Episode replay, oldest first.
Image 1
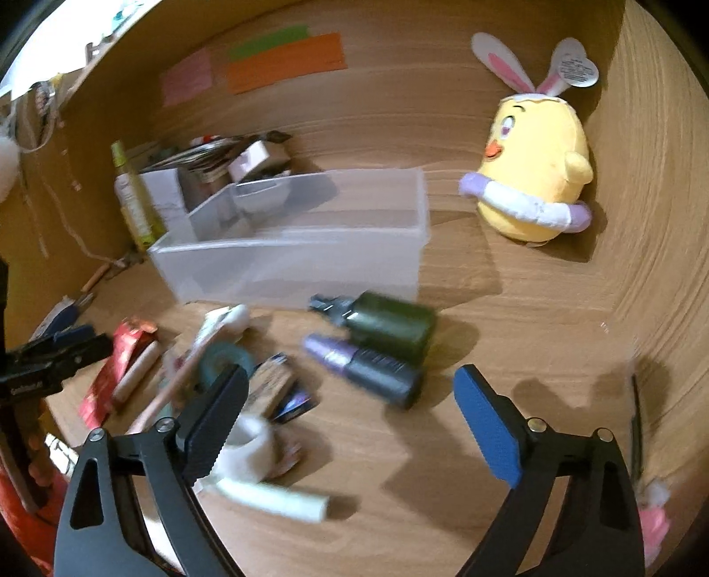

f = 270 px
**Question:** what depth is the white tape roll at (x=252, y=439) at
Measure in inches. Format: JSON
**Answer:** {"value_in": 4.9}

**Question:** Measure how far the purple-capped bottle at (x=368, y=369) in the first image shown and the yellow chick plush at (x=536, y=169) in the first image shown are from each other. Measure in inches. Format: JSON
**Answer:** {"value_in": 9.2}

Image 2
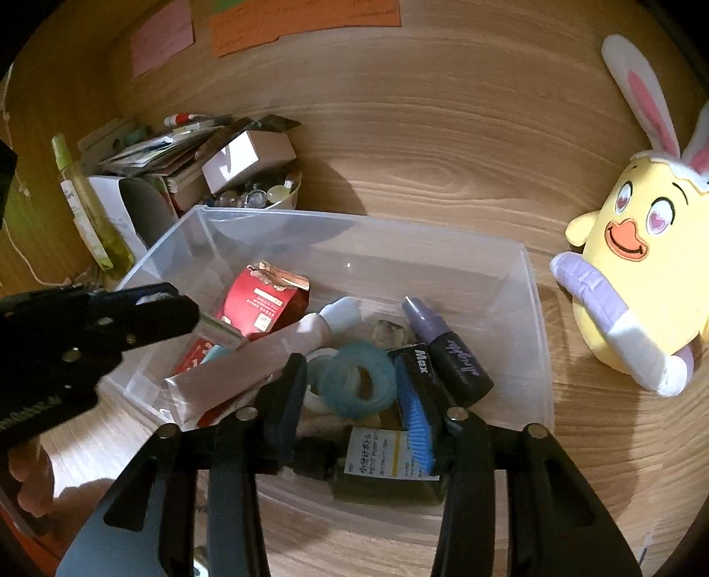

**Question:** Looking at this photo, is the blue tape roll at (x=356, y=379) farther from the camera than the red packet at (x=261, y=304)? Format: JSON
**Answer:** {"value": false}

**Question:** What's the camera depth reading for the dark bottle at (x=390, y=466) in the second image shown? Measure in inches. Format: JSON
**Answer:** {"value_in": 4.0}

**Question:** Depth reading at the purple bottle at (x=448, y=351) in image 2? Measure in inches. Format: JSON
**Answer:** {"value_in": 6.1}

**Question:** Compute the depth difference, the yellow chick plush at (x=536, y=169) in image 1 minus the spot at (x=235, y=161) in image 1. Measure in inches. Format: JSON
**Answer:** {"value_in": -6.6}

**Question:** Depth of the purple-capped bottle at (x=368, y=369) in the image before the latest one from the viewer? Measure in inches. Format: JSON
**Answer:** {"value_in": 6.2}

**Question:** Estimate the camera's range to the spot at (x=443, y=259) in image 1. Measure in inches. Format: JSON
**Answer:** {"value_in": 10.6}

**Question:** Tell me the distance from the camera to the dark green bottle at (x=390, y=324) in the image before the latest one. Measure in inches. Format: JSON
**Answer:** {"value_in": 6.7}

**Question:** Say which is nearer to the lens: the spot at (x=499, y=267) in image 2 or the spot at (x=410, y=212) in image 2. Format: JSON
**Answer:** {"value": "spot at (x=499, y=267) in image 2"}

